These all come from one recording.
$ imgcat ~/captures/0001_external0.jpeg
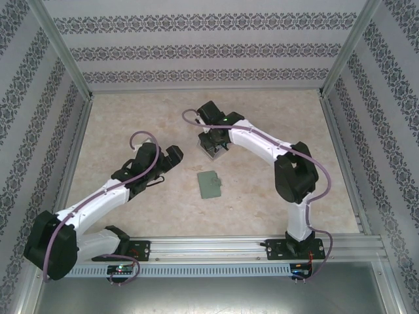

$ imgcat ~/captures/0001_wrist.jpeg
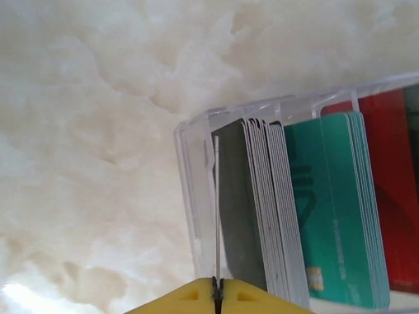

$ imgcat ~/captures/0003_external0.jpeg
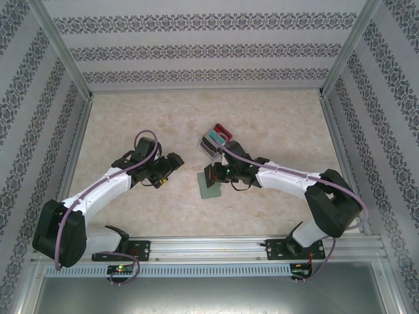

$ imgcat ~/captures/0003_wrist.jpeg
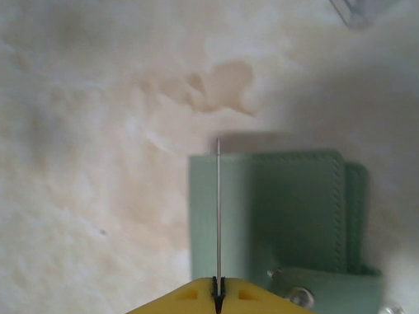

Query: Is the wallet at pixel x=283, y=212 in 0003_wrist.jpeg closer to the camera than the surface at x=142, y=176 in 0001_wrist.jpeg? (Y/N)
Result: Y
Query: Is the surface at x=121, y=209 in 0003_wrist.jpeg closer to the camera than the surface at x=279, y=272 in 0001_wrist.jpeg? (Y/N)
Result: N
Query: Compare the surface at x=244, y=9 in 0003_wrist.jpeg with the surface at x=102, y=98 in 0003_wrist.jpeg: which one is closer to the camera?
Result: The surface at x=244, y=9 in 0003_wrist.jpeg
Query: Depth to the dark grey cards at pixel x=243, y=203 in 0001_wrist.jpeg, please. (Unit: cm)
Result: 14.2 centimeters
